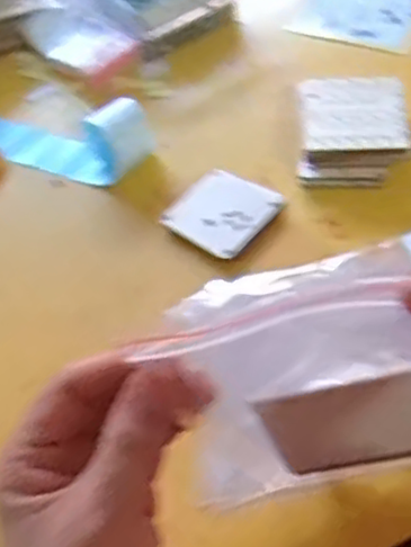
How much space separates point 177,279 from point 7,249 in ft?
0.508

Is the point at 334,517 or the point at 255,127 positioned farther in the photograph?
the point at 255,127

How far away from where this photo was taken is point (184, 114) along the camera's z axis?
0.740 meters

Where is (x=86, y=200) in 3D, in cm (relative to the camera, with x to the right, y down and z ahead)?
(-10.2, -6.5, 69.1)

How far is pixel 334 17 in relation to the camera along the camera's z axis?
31.39 inches

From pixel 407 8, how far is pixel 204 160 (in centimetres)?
29.1

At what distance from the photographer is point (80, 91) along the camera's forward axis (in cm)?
78.0

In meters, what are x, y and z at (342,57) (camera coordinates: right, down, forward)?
(0.141, -0.224, 0.772)

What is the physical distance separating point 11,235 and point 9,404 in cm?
15.2

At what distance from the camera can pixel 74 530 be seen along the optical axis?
0.318 meters

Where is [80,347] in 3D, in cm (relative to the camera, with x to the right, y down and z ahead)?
(-9.3, 5.4, 62.4)

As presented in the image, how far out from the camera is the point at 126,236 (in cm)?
66.1

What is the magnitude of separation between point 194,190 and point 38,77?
9.50 inches

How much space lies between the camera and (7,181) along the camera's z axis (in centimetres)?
71.2

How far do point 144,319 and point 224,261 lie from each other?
0.247 feet

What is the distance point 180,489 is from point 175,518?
17 millimetres

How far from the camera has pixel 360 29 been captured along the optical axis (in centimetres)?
78.0

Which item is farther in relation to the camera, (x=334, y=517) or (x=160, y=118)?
(x=160, y=118)

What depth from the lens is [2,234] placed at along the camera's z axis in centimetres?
68.8

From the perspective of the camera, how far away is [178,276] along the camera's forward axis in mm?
626
